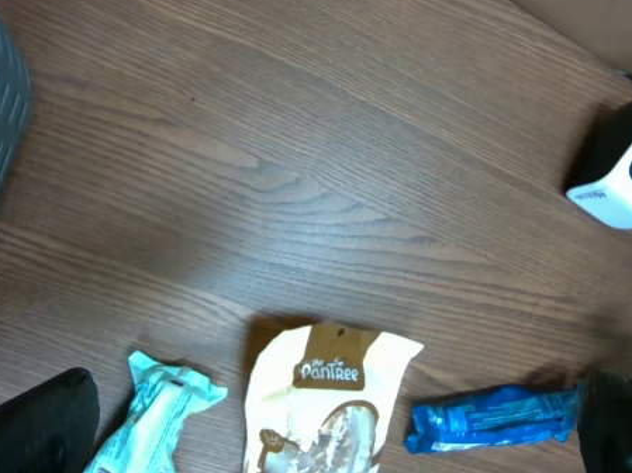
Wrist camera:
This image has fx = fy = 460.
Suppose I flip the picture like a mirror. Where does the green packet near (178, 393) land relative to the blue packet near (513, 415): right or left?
right
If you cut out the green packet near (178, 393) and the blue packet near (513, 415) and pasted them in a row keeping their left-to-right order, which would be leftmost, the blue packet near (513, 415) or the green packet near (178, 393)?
the green packet
